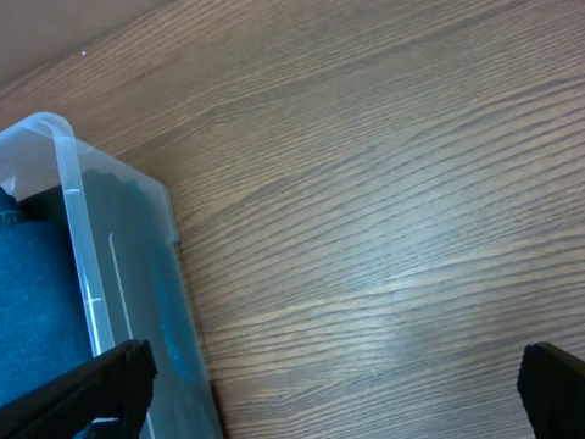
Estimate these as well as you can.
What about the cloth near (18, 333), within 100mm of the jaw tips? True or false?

False.

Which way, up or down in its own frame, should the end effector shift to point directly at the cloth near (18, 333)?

Down.

